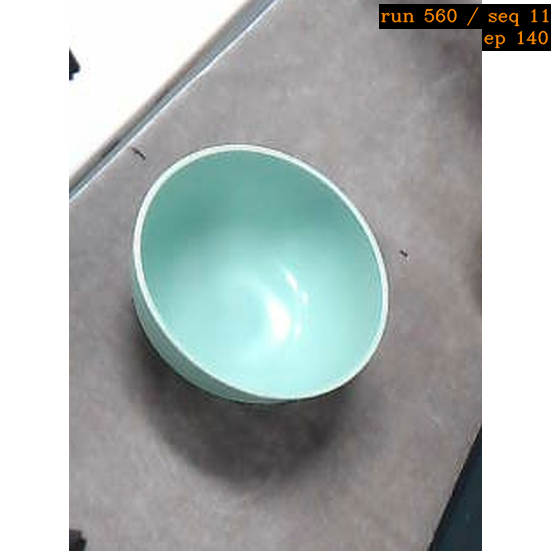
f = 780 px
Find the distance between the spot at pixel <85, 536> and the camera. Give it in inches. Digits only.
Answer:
12.3
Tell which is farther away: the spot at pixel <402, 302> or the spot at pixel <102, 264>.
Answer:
spot at pixel <402, 302>
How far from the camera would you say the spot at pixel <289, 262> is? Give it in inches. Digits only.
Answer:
15.5
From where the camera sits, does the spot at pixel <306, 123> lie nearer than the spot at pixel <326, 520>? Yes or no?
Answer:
No
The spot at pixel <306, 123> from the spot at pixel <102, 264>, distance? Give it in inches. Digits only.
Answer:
6.2
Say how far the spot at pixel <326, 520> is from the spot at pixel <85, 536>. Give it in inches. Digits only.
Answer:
4.4
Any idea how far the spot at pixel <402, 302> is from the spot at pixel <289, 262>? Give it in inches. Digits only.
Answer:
3.1
